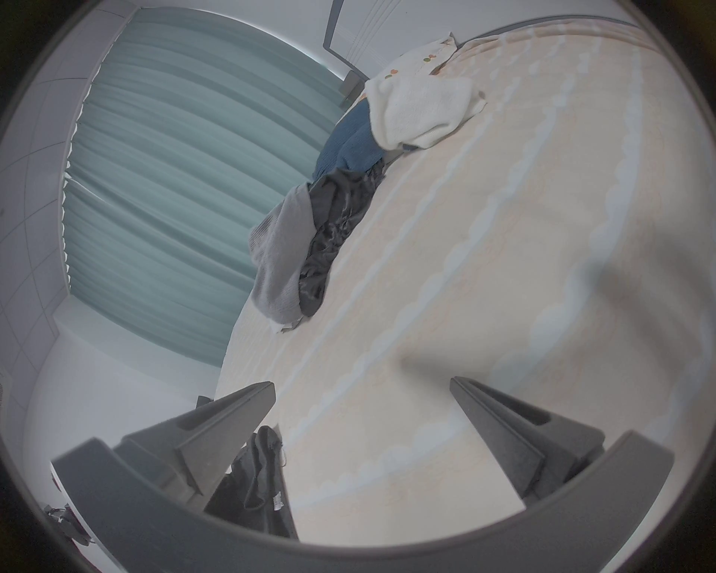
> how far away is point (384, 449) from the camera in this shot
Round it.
around 11 centimeters
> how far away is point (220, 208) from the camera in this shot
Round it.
around 121 centimeters
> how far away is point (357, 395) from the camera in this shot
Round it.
around 15 centimeters
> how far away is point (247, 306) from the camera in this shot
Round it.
around 114 centimeters
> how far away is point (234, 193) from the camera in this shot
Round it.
around 118 centimeters
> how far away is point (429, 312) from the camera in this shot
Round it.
around 13 centimeters
